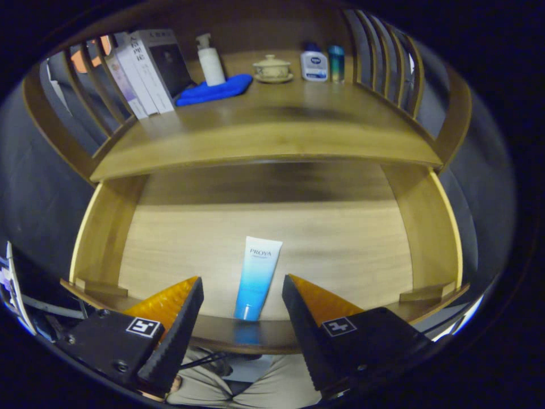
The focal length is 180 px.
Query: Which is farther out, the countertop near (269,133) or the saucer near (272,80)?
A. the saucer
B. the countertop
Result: A
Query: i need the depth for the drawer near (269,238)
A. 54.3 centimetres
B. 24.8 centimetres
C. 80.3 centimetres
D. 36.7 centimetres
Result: B
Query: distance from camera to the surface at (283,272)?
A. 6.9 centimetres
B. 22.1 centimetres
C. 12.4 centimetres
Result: B
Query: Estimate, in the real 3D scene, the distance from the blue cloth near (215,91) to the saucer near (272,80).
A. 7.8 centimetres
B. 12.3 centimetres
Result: B
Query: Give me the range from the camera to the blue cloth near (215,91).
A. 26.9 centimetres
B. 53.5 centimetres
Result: A
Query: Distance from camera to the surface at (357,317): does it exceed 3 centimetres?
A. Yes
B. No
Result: A
